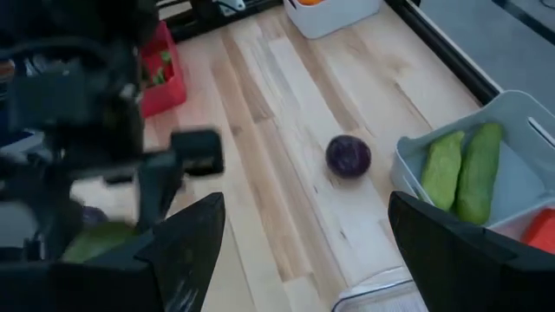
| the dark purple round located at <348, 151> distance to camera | 0.392 meters |
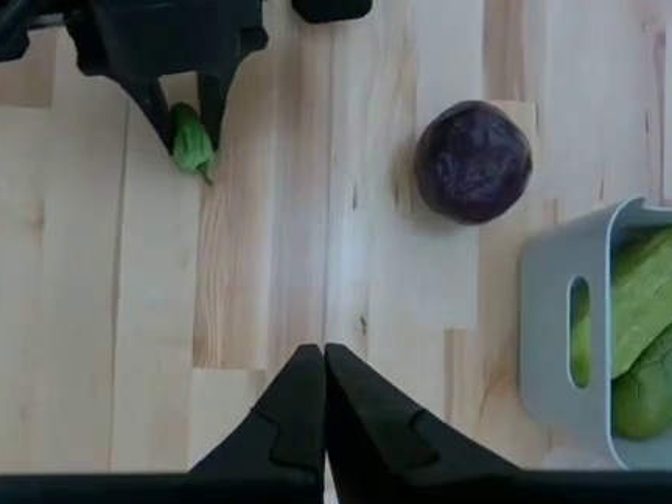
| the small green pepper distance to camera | 0.281 meters |
